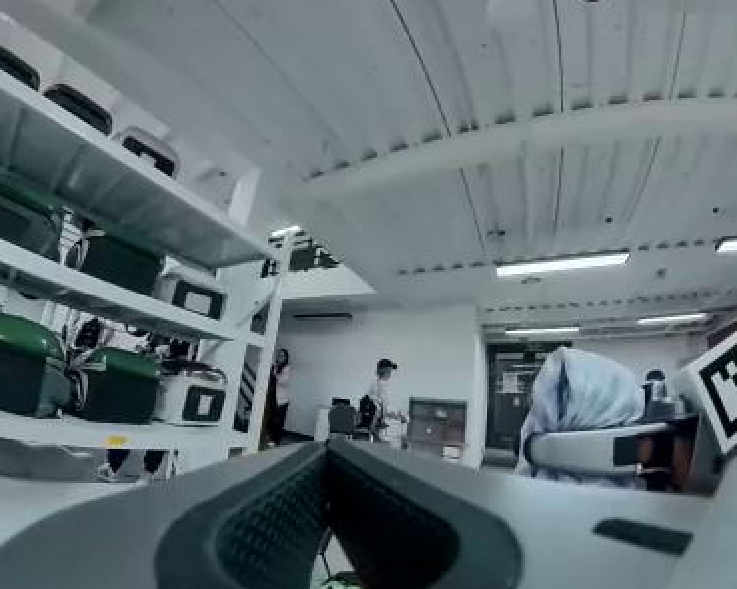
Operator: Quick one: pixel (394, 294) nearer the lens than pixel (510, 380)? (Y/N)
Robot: Y
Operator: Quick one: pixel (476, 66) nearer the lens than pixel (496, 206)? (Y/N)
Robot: Y
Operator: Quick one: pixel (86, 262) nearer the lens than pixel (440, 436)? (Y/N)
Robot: Y
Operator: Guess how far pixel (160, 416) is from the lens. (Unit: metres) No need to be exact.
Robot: About 0.9 m
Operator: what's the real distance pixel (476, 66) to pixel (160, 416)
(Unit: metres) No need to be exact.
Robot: About 2.2 m
